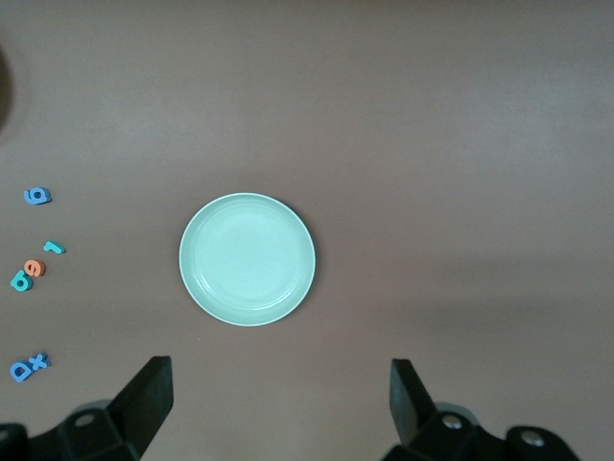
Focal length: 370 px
1. How far into the scene is the point at (270, 39), counting from the camera?
A. 9.1 inches B. 20.5 inches C. 13.6 inches
B
2. How far into the scene is the green plate located at (247, 259), counting from the camera?
A. 22.1 inches B. 12.5 inches C. 39.1 inches
A
3. How far into the scene is the point at (216, 133), counting from the camera?
A. 21.3 inches B. 40.7 inches C. 149.3 inches D. 78.0 inches
A
4. How far into the scene is the point at (477, 376), counting from the camera?
A. 10.9 inches B. 2.4 inches C. 5.1 inches D. 23.0 inches
D
5. How far into the scene is the point at (175, 97), counting from the camera?
A. 14.2 inches B. 31.2 inches C. 21.1 inches
C
6. How far into the scene is the point at (227, 399), counting from the camera?
A. 23.7 inches B. 156.7 inches C. 83.5 inches D. 44.5 inches
A
